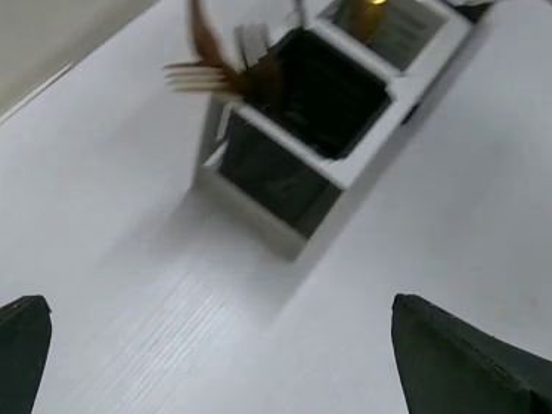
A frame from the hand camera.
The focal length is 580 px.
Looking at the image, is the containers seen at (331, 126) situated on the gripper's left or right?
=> Right
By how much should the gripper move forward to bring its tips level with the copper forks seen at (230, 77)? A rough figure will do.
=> 22 cm
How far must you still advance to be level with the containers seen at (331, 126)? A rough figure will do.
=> 27 cm
